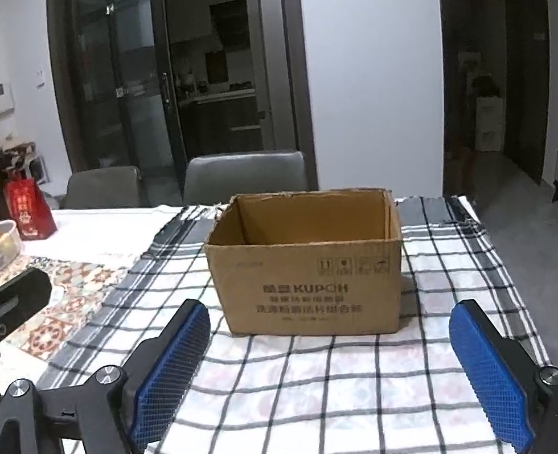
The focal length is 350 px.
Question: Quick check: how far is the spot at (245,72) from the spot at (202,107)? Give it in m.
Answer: 0.643 m

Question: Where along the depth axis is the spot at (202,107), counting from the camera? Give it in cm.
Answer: 360.1 cm

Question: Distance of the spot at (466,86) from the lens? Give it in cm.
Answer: 307.6 cm

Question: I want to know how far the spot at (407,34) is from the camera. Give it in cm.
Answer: 123.4 cm

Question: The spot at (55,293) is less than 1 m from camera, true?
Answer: yes

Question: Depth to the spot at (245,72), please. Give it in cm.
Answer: 369.2 cm

